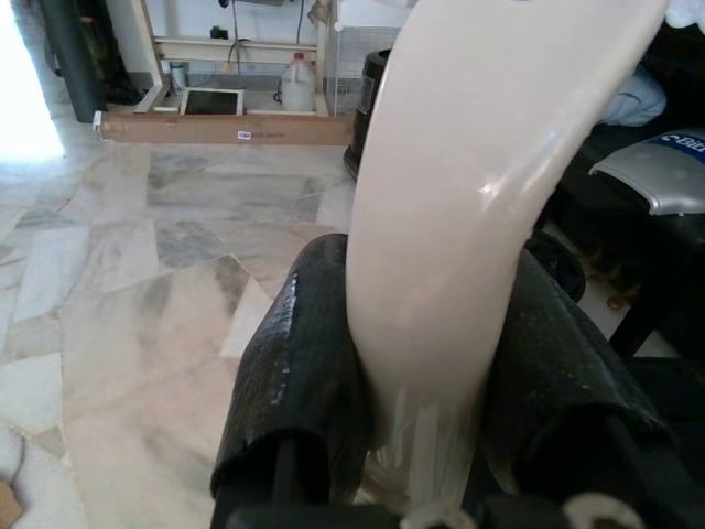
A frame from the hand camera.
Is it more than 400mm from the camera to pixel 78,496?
Yes
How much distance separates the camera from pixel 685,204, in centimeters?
62.3
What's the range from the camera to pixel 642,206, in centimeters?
66.8
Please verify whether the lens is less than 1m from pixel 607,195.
Yes
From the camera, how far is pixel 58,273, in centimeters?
107.9
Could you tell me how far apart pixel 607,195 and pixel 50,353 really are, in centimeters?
109.3
